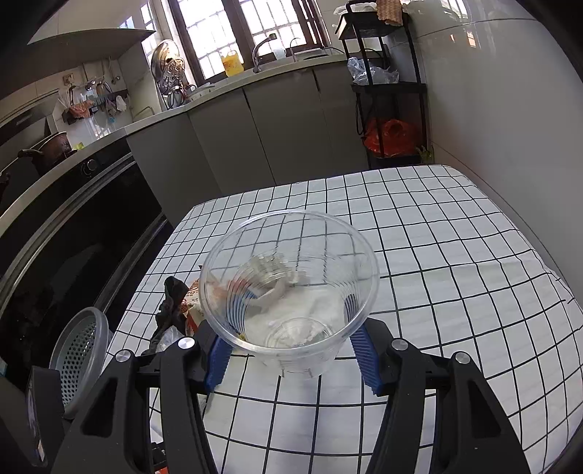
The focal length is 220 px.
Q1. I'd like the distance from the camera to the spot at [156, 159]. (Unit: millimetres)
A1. about 794 mm

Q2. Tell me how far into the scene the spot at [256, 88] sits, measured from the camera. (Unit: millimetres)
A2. about 892 mm

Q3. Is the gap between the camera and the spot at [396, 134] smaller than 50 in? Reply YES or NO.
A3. YES

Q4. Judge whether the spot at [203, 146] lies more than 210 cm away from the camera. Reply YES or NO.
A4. NO

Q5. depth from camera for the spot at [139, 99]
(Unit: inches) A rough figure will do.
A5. about 41 in

